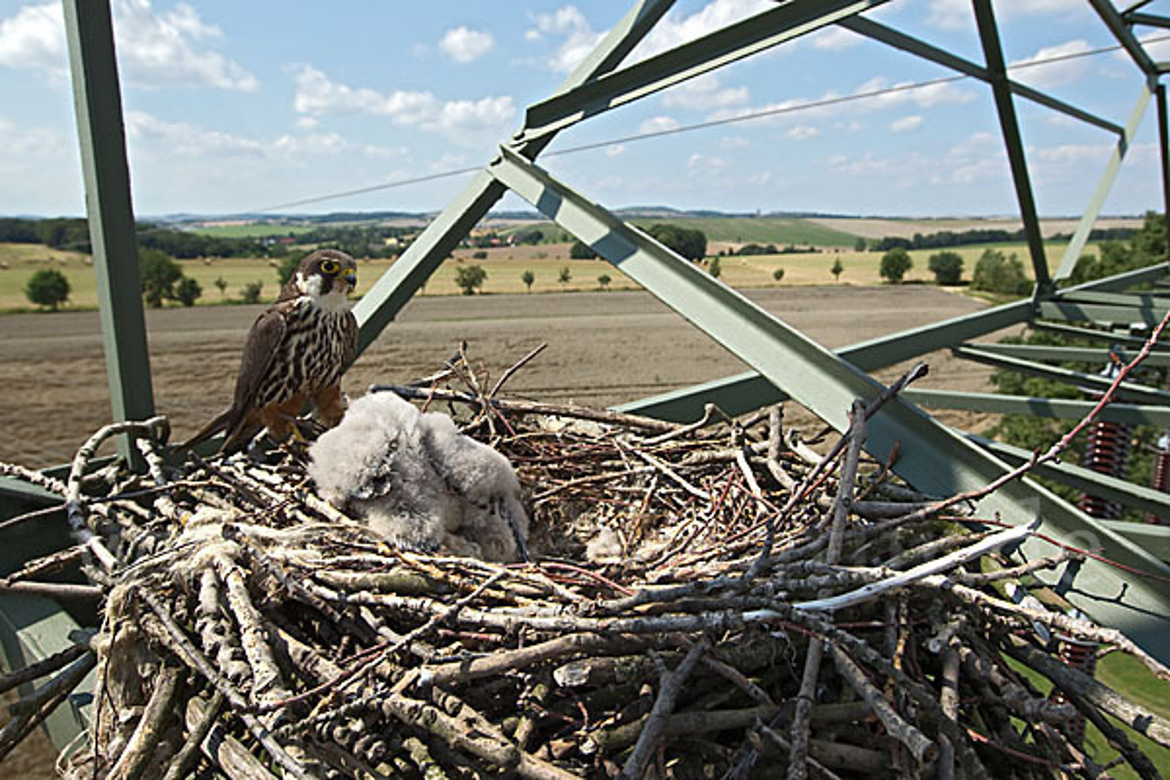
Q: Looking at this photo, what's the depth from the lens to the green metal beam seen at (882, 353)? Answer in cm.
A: Looks like 222.1 cm.
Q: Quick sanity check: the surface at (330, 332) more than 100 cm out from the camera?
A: yes
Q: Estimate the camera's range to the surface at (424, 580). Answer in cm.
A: About 112.8 cm.
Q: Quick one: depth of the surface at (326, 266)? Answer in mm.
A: Somewhere near 1612 mm.
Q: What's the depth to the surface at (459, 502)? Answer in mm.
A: Around 1424 mm.
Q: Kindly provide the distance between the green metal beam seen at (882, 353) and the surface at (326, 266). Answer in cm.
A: Estimated: 129.7 cm.
